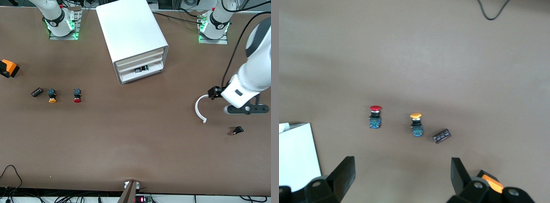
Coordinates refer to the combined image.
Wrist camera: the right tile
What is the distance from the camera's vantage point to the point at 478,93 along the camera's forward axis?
57.0 cm

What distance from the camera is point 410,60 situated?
567 millimetres

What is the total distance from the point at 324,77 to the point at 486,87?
22.92 inches

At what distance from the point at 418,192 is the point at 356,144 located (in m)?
0.31

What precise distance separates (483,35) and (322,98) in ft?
2.01

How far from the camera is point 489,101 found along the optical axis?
572 mm

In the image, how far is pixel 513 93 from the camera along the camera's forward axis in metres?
0.56

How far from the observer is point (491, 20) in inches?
20.93

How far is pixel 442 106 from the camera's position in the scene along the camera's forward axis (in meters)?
0.58

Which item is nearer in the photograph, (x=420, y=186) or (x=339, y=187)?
(x=339, y=187)

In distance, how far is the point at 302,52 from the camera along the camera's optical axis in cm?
58.8

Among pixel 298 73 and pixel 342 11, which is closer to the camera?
pixel 342 11

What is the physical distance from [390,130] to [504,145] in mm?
423

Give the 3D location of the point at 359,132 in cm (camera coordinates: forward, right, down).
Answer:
(62.2, -21.4, 11.6)

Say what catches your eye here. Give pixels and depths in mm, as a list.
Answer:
- button (375, 117): 585 mm

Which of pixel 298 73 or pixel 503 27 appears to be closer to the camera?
pixel 503 27

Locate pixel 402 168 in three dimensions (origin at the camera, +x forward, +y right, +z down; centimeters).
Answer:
(63.3, -5.3, 25.9)

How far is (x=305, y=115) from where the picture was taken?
62.4 cm
